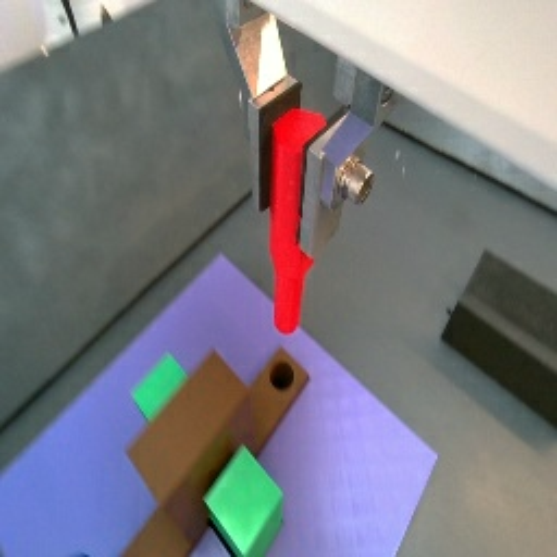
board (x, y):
<349, 468>
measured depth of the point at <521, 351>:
0.293 meters
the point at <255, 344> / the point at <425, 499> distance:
0.169 meters
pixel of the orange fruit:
Can't see any orange fruit
